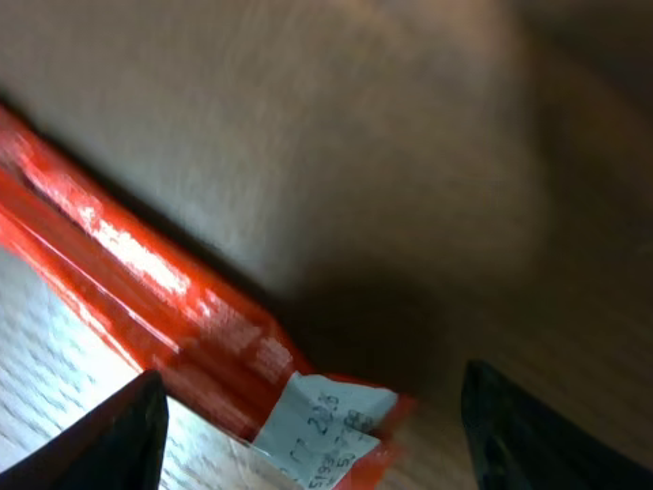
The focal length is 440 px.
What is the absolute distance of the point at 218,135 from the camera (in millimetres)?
108

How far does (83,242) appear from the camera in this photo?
106mm

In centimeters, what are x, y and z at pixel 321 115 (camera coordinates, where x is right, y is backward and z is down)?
(-0.1, -10.8, -3.2)

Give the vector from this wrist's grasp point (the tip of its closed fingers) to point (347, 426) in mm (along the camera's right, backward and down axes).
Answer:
(10, -3, 6)

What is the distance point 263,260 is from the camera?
111 mm

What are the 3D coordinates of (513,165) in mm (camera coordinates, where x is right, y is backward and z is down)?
(45, -109, -19)

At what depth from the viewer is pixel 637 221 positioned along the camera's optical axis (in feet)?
0.363

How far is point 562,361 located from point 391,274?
48 millimetres

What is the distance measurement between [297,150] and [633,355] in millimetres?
98

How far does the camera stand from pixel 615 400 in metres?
0.114

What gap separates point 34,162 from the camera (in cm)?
10.6

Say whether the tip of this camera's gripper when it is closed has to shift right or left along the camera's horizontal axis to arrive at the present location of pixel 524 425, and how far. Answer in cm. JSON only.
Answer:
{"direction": "right", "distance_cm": 3.6}

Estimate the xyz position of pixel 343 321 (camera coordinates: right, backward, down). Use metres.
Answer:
(0.004, -0.112, 0.019)

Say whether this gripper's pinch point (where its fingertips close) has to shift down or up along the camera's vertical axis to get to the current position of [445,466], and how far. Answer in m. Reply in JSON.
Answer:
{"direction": "down", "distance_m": 0.023}

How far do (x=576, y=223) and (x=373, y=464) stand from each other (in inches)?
3.00

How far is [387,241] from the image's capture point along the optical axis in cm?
11.1

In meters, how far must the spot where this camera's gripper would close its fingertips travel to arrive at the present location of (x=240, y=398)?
0.016

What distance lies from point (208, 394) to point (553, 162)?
0.325 feet

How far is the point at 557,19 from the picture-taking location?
107mm

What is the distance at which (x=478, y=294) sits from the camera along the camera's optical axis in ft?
0.367

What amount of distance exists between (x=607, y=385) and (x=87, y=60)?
0.153 m

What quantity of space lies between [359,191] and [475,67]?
0.040 metres
